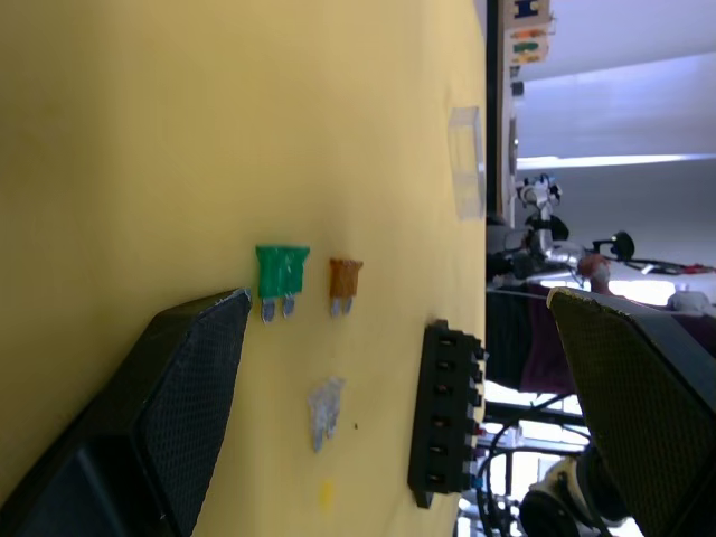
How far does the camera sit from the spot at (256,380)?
10.8 centimetres.
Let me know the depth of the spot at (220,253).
9.7 centimetres.
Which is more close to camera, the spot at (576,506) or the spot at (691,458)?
The spot at (691,458).
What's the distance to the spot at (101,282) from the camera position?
7.0 centimetres.
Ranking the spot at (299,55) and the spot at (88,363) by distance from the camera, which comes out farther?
The spot at (299,55).
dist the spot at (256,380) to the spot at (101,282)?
4.9 centimetres.
